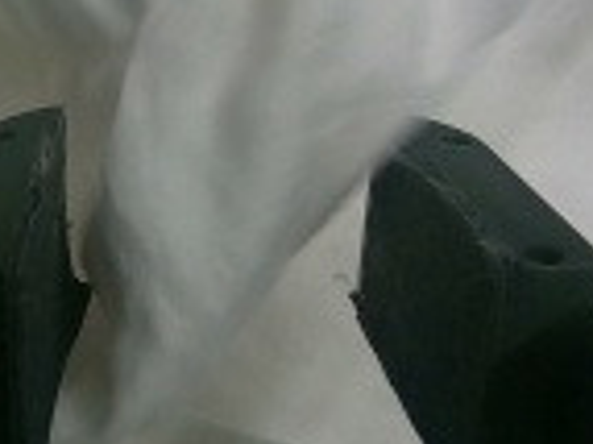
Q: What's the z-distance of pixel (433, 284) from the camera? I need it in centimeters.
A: around 8.6 centimeters
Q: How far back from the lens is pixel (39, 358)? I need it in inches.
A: around 3.2 inches
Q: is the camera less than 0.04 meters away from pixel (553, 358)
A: no
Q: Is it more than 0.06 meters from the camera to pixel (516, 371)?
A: yes
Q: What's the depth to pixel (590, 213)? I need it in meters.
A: around 0.154 meters
